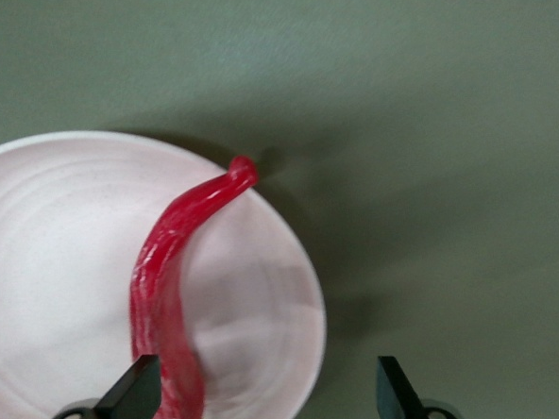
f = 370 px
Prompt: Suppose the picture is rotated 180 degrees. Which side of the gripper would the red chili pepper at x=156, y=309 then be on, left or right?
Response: Right.

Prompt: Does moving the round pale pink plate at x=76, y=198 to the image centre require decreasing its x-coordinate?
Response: No.

